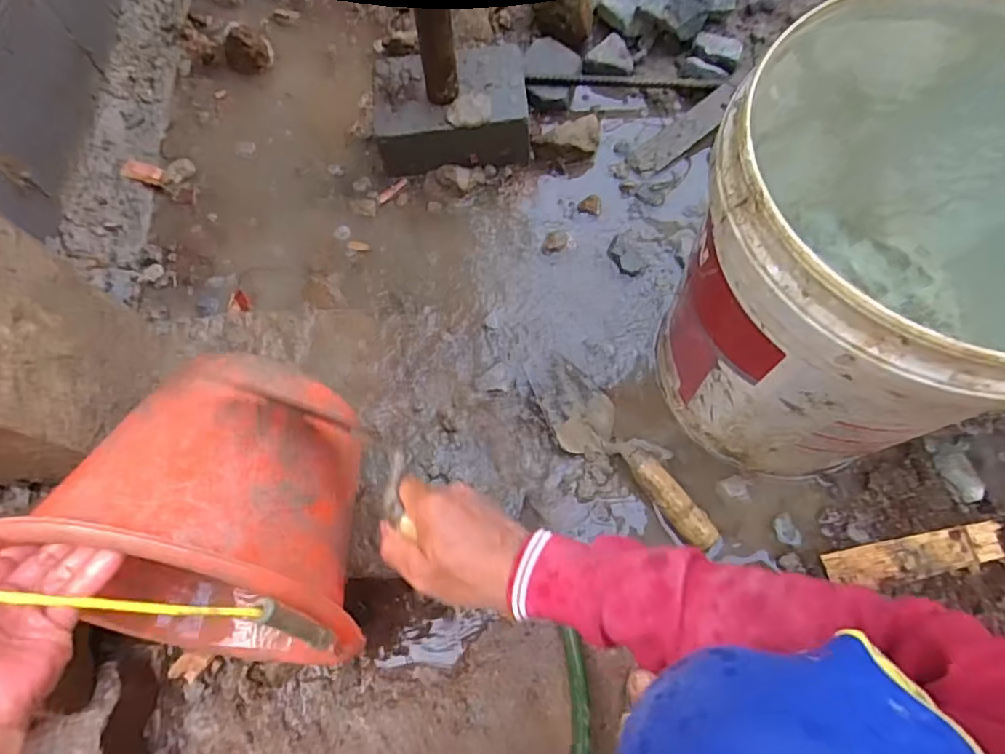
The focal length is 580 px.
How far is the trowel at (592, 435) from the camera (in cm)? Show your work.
Opposite edges: (537, 376), (715, 544)
Actual size ≈ 27.6 cm
Size in the image = √((715 - 537)² + (544 - 376)²) = 245 px
Depth = focal length · actual size / size in the image = 580 · 27.6 / 245 = 65.3 cm
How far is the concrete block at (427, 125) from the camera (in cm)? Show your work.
Opposite edges: (373, 110), (528, 110)
Actual size ≈ 21.4 cm
Size in the image = 528 - 373 = 155 px
Depth = focal length · actual size / size in the image = 580 · 21.4 / 155 = 80.1 cm
